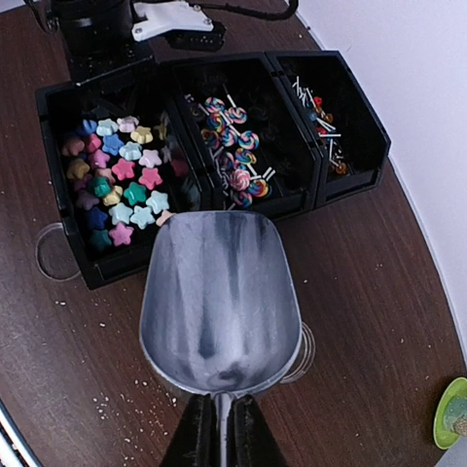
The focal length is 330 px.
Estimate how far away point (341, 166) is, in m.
0.406
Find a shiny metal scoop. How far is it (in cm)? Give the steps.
Location: (220, 326)
Edges: (144, 300), (298, 308)
Apparent size = sqrt((298 - 144)**2 + (308 - 300)**2) = 154 px
True size ~ 5.6 cm
Distance = focal length * true size / apparent size = 330 * 5.6 / 154 = 12.0 cm
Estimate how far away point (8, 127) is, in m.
0.350
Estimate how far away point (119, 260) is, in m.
0.273
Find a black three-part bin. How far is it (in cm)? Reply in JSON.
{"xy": [259, 80], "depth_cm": 34.2}
